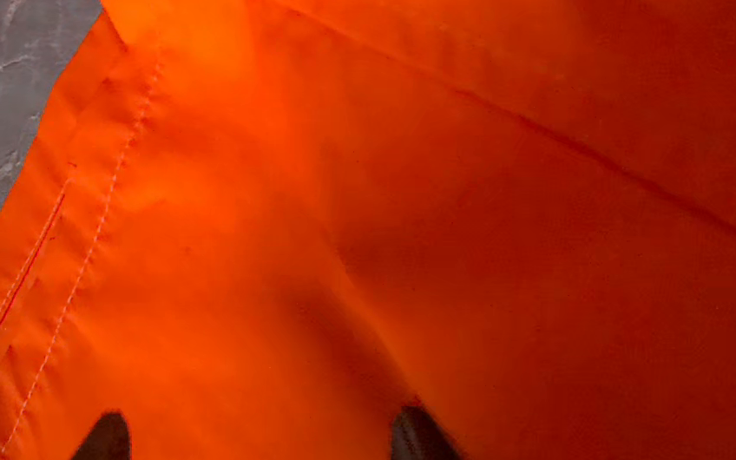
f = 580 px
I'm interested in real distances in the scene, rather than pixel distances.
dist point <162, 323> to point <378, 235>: 0.056 m
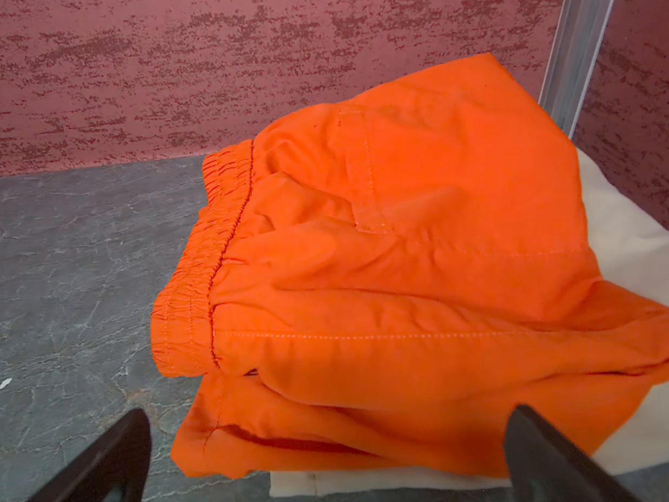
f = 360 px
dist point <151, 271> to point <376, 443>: 0.226 m
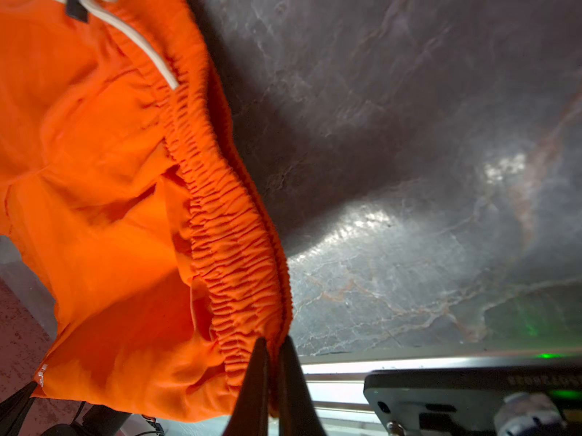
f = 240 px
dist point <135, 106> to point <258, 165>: 0.088 m
